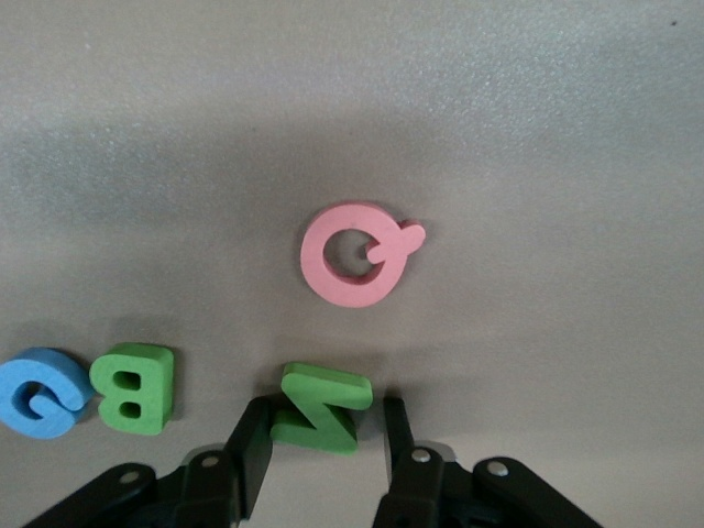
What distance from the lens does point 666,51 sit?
119 mm

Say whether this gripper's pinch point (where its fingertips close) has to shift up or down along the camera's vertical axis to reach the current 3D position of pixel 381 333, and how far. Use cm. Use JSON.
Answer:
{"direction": "up", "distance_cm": 3.7}

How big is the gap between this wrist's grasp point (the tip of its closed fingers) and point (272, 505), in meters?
0.042

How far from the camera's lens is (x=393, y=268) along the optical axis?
0.434ft

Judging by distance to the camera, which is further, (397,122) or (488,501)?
(397,122)

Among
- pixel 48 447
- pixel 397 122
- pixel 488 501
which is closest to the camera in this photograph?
pixel 488 501

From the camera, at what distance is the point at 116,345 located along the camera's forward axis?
14.6cm

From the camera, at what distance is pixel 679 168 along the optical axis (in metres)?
0.129

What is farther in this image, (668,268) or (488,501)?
(668,268)

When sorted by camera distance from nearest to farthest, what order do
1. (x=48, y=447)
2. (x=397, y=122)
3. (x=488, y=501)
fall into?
(x=488, y=501) → (x=397, y=122) → (x=48, y=447)

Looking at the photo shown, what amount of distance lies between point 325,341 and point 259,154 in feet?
0.214

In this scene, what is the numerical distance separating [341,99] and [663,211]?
10.6cm

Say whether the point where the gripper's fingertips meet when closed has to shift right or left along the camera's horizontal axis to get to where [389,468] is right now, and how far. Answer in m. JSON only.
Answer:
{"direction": "right", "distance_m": 0.022}

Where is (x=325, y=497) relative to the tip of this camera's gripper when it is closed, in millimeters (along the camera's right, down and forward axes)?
(-1, 31, 2)

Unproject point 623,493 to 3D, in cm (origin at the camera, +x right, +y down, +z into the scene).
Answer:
(10.4, 8.9, 16.4)

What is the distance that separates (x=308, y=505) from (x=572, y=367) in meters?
0.113

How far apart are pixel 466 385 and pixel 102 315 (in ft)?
0.421

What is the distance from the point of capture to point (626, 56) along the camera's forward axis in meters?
0.120

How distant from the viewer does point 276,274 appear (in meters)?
0.139

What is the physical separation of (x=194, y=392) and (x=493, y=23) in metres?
0.153

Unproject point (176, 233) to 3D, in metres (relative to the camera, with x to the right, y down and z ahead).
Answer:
(-0.057, -0.010, 0.135)

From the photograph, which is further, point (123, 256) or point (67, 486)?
point (67, 486)

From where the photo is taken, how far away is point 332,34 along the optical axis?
119 mm

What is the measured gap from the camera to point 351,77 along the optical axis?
0.400 feet

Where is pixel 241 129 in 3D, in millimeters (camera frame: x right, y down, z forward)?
(-34, -41, 126)

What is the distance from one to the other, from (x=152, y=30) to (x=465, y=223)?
107 mm

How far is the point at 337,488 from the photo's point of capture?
0.540ft
